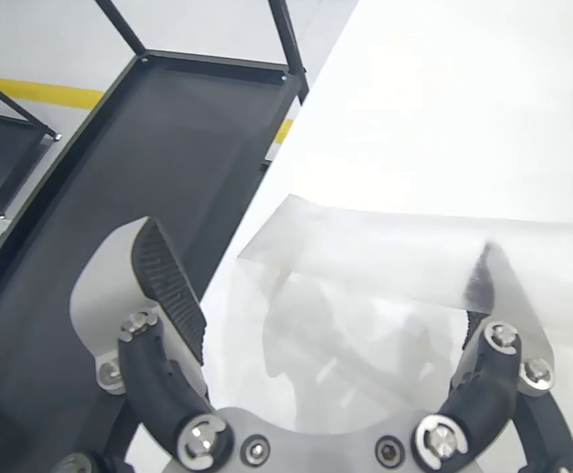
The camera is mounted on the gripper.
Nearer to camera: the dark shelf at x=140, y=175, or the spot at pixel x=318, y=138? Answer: spot at pixel x=318, y=138
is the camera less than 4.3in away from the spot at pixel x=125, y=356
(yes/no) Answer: Yes.
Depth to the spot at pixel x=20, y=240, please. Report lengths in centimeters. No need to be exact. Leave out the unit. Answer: 56
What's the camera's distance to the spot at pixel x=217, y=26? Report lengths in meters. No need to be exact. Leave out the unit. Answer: 1.30
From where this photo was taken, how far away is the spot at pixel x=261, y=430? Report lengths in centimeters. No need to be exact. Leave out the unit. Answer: 6
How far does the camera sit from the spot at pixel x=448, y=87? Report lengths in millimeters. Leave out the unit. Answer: 215
